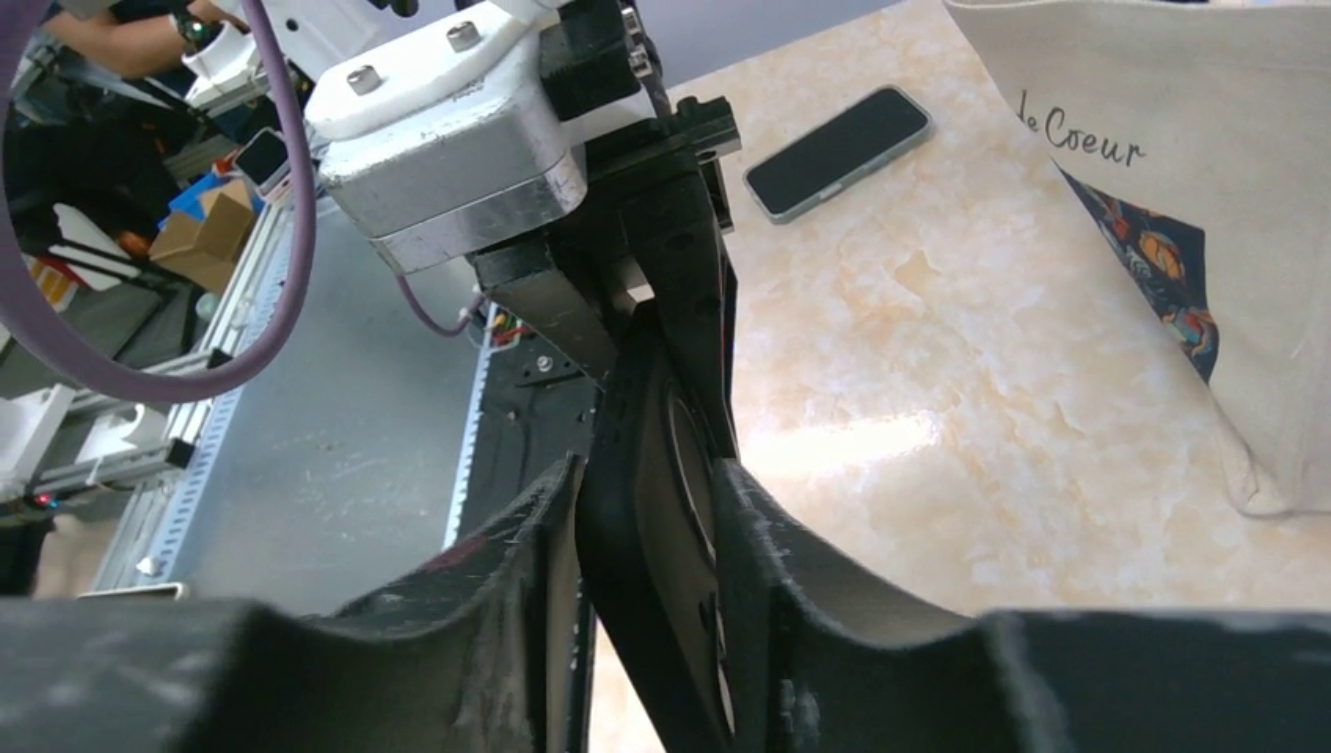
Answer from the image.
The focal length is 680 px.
How big is the phone near (879, 129) along its longest side? Tell me briefly. The object referred to as the phone near (879, 129) is roughly 0.150 m long.
Camera distance of the phone near (879, 129)? Tell me briefly. The distance from the camera to the phone near (879, 129) is 0.562 m.
